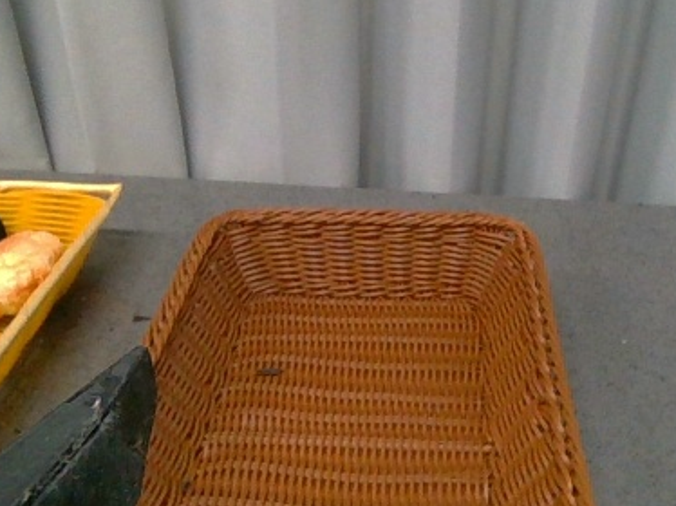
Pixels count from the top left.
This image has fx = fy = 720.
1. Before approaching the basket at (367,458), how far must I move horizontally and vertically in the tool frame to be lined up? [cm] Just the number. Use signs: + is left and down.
1.5, 26.0
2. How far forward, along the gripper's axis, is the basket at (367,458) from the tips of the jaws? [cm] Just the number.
20.6
